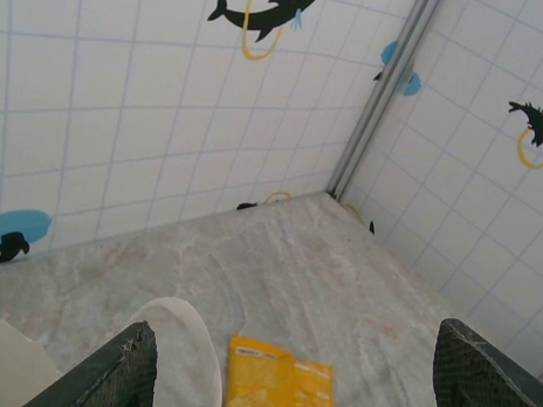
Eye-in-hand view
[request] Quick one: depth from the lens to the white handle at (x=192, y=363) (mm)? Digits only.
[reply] 534
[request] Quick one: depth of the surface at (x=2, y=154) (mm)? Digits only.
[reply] 500
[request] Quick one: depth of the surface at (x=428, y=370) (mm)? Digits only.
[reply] 646
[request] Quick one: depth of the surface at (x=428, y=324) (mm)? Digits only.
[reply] 726
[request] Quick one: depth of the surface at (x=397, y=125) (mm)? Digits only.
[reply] 889
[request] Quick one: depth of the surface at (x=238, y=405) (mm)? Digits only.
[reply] 488
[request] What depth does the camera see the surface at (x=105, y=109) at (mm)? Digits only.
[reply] 544
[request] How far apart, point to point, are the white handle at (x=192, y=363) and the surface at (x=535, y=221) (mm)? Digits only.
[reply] 583
